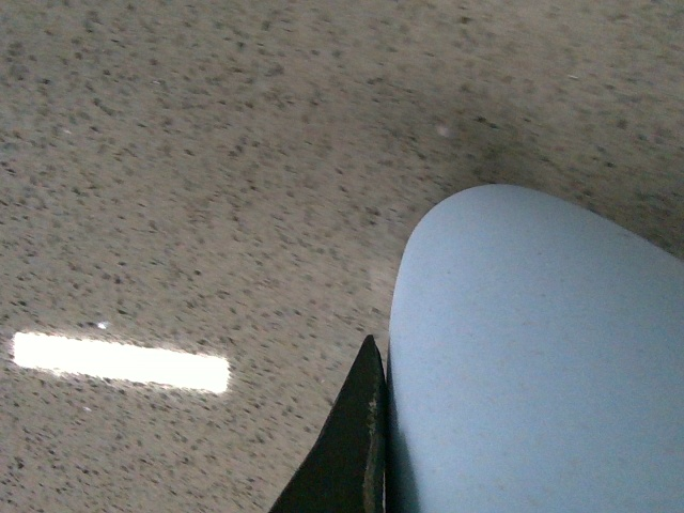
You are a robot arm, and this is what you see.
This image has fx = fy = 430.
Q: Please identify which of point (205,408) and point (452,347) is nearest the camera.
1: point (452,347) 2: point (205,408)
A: 1: point (452,347)
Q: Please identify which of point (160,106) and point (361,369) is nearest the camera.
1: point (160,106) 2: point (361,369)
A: 2: point (361,369)
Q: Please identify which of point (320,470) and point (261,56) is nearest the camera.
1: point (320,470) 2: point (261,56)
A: 1: point (320,470)
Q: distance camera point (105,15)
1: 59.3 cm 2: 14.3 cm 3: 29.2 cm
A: 2: 14.3 cm
